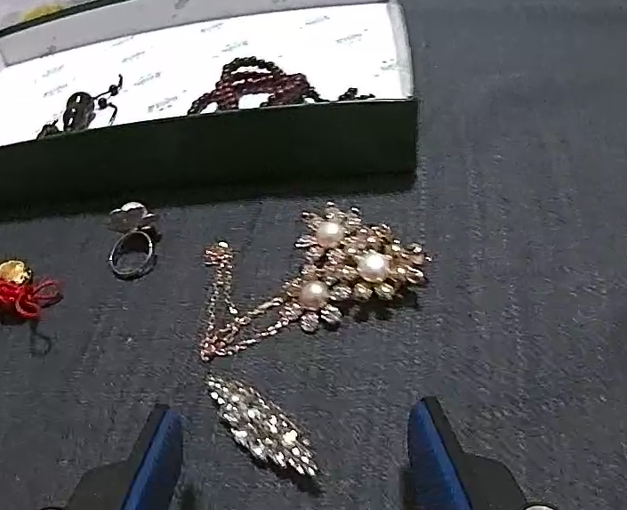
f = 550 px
Input: If I drew a straight line from the spot at pixel (77, 63) to the spot at pixel (454, 222), how long would it be (millimetres)? No need to be exact. Number only.
Output: 309
Input: How much extra depth does the spot at pixel (574, 99) have over the spot at pixel (127, 282) (millimetres)? No need to be exact. Number only.
Output: 52
Input: Which is the far one, the spot at pixel (357, 44) or the spot at pixel (454, 222)?
Output: spot at pixel (357, 44)
